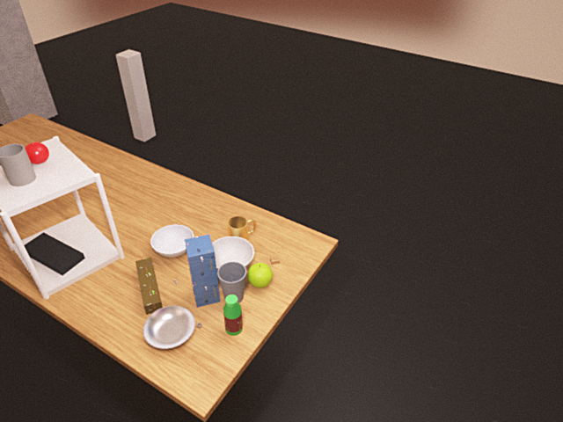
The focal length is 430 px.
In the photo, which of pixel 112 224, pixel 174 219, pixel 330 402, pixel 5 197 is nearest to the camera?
pixel 5 197

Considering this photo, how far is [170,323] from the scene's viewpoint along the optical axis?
120.7 centimetres

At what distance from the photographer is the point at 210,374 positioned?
43.16 inches

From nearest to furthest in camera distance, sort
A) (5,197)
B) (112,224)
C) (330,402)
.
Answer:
(5,197) < (112,224) < (330,402)

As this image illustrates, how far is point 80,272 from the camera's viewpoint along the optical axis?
132.9 centimetres

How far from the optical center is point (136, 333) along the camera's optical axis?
118.4 cm

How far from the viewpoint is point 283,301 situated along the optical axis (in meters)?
1.279

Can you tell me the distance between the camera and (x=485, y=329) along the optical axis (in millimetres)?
2123

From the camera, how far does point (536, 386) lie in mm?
1898

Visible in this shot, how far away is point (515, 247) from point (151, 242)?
2164 mm

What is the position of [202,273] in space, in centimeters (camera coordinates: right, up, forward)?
(-21.4, -17.1, 117.5)

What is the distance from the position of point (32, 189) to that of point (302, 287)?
79.7 cm

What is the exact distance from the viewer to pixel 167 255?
53.56 inches

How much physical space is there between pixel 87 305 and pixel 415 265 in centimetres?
178.2

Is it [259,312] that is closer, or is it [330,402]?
[259,312]

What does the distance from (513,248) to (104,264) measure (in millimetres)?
2280

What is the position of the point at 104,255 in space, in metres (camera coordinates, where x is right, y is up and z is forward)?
(-0.568, -0.142, 1.385)

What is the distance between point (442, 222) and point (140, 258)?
198.7cm

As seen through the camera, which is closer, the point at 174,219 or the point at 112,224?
the point at 112,224

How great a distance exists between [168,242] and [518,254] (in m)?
2.073

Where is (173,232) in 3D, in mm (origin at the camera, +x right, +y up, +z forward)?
(-365, -73, 1463)

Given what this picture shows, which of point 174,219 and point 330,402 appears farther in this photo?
point 330,402

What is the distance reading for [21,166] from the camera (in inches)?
44.28
